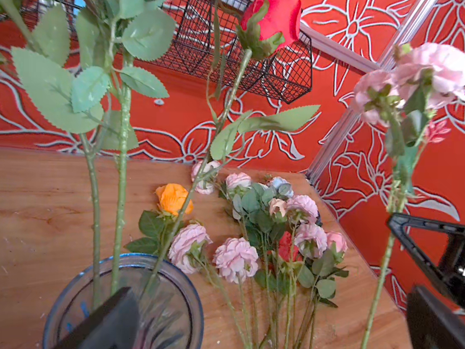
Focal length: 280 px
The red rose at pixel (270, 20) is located 8.2 in from the end effector's fingertips.
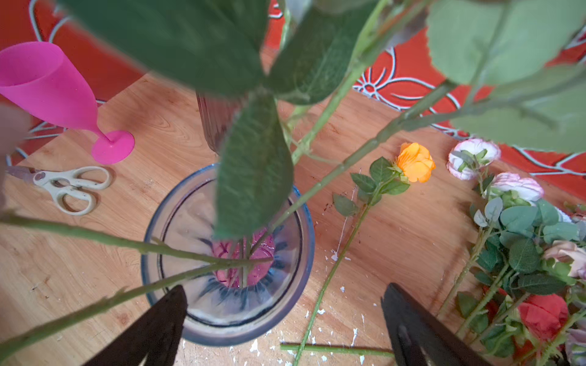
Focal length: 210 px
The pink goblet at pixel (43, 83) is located 14.4 in from the end effector's fingertips.
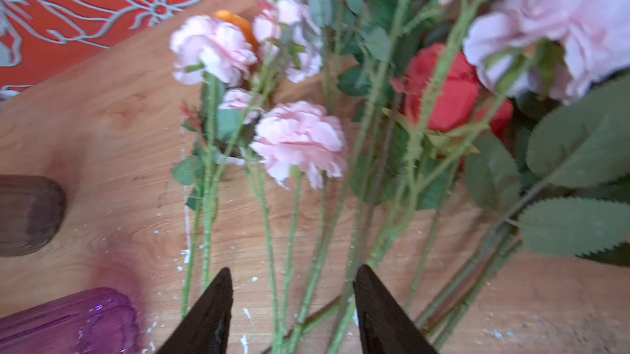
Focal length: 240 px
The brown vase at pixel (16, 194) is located 16.6 in from the end effector's fingertips.
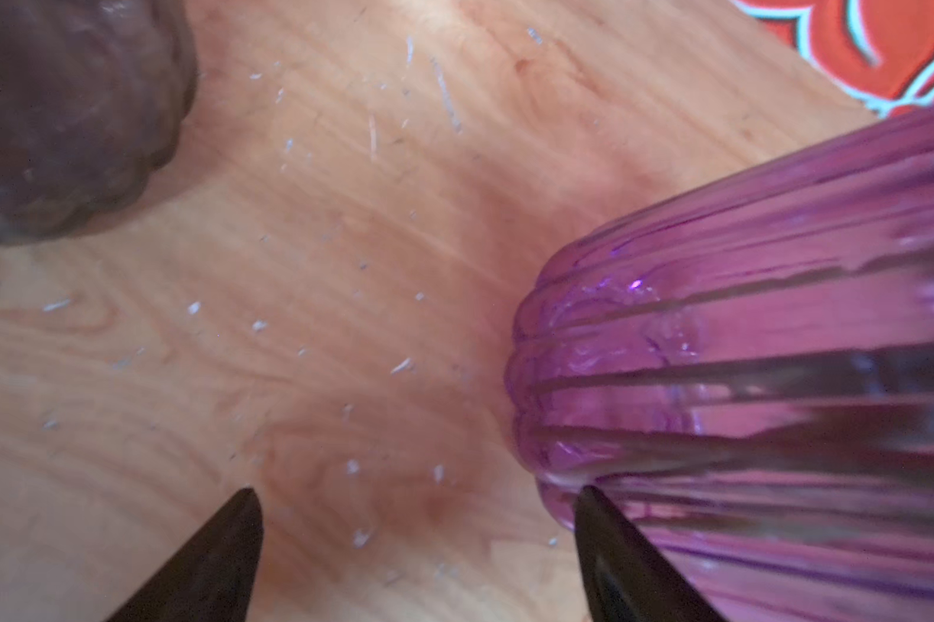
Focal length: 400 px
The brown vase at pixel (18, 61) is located 4.6 in from the end effector's fingertips.
